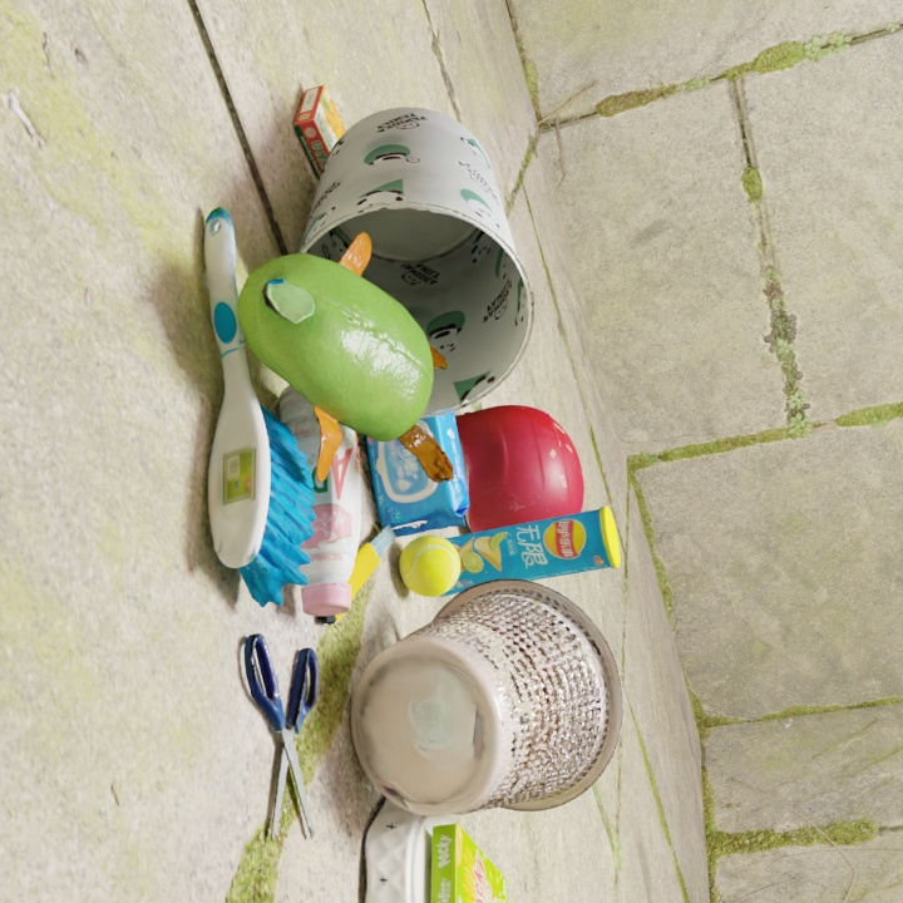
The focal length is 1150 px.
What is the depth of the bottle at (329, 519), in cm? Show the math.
Edge pixels: (297, 392), (328, 621)
Real size across the view ≈ 19.5 cm
Size in the image = √((328 - 297)² + (621 - 392)²) = 231 px
Depth = focal length · real size / size in the image = 1150 · 19.5 / 231 = 97.1 cm
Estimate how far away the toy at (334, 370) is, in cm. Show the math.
Edge pixels: (317, 256), (432, 479)
Real size across the view ≈ 20.1 cm
Size in the image = √((432 - 317)² + (479 - 256)²) = 251 px
Depth = focal length · real size / size in the image = 1150 · 20.1 / 251 = 92.1 cm
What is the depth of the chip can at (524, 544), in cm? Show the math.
Edge pixels: (461, 560), (619, 535)
Real size across the view ≈ 18.5 cm
Size in the image = √((619 - 461)² + (560 - 535)²) = 160 px
Depth = focal length · real size / size in the image = 1150 · 18.5 / 160 = 133.0 cm
